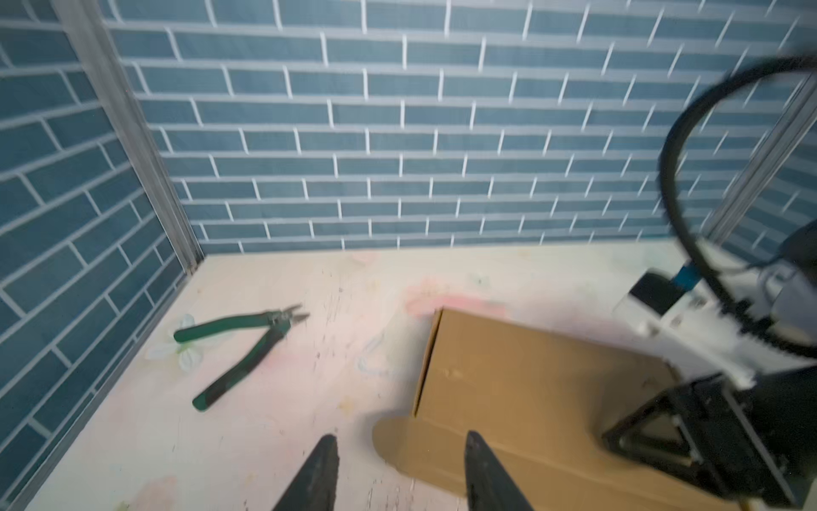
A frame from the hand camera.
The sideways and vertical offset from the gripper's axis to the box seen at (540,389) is 15cm to the right and 15cm down.
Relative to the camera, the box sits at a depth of 30cm.
